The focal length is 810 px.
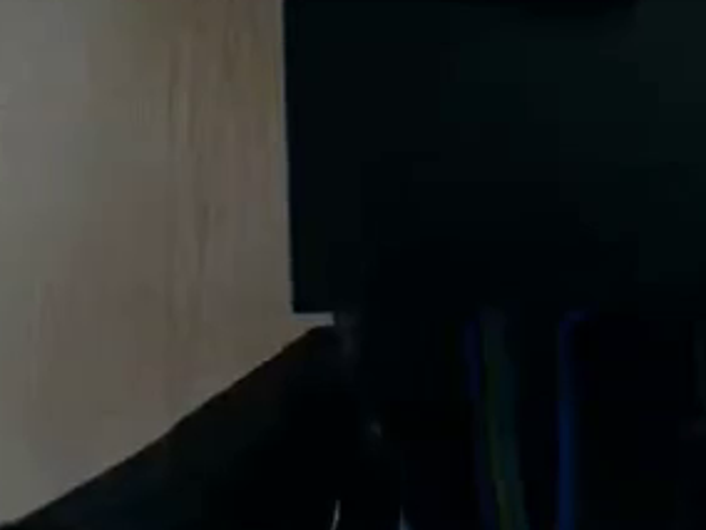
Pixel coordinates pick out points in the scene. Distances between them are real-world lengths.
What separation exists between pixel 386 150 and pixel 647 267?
3.1cm

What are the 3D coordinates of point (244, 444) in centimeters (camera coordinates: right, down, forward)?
(-0.9, 1.6, 7.3)

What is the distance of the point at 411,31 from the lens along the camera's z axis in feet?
0.282

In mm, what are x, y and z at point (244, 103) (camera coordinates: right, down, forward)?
(-17, -26, 130)

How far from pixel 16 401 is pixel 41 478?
0.043ft

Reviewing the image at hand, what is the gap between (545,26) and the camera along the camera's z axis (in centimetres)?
8.4

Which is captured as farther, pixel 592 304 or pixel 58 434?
pixel 58 434

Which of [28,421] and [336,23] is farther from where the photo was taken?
[28,421]

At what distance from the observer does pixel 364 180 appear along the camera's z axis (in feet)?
0.287

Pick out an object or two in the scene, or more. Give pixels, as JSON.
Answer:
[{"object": "cables", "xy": [500, 486]}]

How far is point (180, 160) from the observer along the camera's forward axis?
0.132m

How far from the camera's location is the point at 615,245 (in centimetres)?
8.4

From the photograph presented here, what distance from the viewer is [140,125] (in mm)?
133

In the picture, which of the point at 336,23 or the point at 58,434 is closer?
the point at 336,23

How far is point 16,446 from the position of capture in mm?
140

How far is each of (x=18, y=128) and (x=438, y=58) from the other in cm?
8.1

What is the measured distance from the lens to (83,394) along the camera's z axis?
0.450 feet

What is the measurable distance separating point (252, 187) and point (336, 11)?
0.048m
